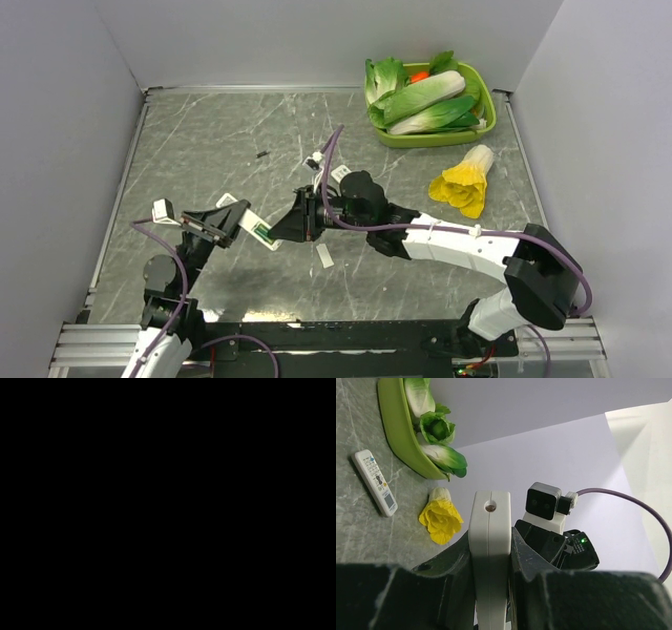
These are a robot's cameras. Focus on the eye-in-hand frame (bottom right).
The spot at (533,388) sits 30 inches from the camera.
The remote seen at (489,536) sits 4 inches from the camera.
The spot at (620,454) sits 41 inches from the camera.
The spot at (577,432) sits 40 inches from the camera.
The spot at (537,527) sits 11 inches from the camera.
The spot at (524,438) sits 40 inches from the camera.
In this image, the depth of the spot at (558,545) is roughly 10 inches.
